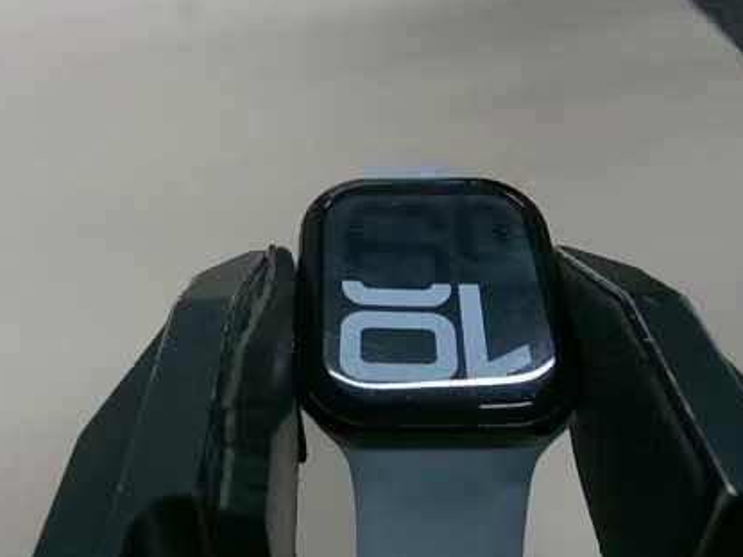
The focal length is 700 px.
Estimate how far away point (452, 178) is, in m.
0.103
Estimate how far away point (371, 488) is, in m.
0.082
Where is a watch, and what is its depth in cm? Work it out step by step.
Position in the image: (437, 359)
Edge pixels: (312, 418), (569, 412)
Apparent size = sqrt((569 - 312)^2 + (418 - 412)^2) = 257 px
Real size: about 2.9 cm
Depth = focal length * real size / apparent size = 700 * 2.9 / 257 = 7.9 cm
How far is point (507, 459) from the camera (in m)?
0.081
